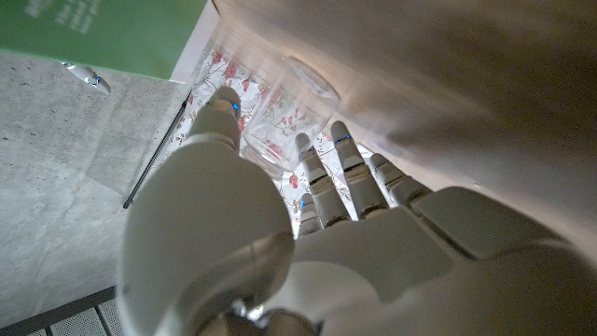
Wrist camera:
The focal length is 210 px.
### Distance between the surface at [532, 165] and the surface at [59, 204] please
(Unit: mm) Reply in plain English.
From the surface at [532, 165] to the surface at [59, 204] it is 1316 millimetres.

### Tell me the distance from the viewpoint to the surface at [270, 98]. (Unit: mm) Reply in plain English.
In this image, the depth of the surface at [270, 98] is roughly 138 millimetres.

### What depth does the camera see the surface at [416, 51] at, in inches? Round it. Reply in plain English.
The estimated depth of the surface at [416, 51] from the camera is 2 inches.

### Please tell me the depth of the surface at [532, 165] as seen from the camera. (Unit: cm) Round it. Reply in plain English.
Looking through the camera, the surface at [532, 165] is about 6 centimetres away.

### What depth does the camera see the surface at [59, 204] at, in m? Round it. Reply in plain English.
The camera sees the surface at [59, 204] at a depth of 0.86 metres.

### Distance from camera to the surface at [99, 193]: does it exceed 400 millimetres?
Yep

